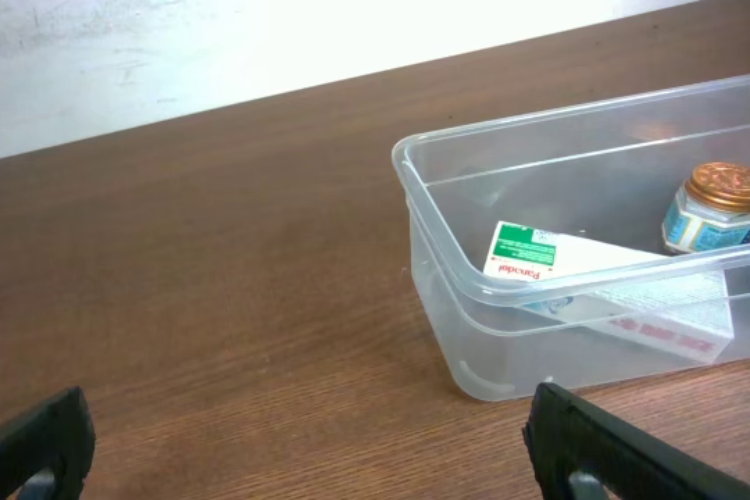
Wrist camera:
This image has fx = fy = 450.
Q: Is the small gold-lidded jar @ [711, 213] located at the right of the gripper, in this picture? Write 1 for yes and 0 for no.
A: 1
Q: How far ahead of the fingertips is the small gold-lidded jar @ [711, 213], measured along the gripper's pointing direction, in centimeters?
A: approximately 17.8 centimeters
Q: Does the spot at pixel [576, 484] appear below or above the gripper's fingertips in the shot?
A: below
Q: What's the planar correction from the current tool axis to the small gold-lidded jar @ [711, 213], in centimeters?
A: right 23.7 centimeters / down 2.4 centimeters
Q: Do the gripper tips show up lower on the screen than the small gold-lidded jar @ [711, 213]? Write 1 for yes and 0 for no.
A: 1
